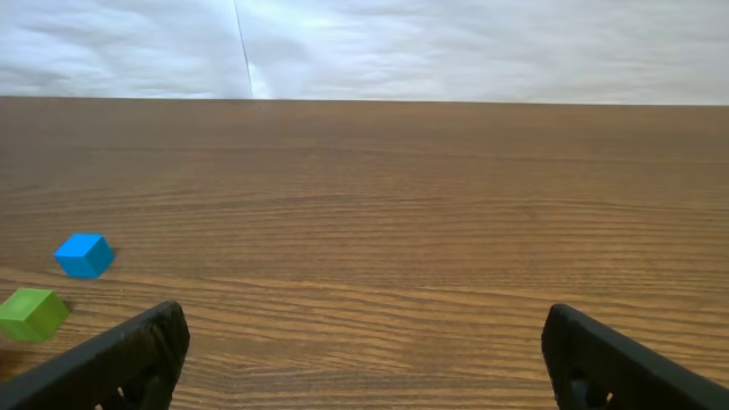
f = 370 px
Based on the image, should the gripper go right or left to line up with the green cube at pixel [33, 313]?

left

Seen in this image, does the gripper lie left or right of the blue cube at pixel [83, 256]?

right

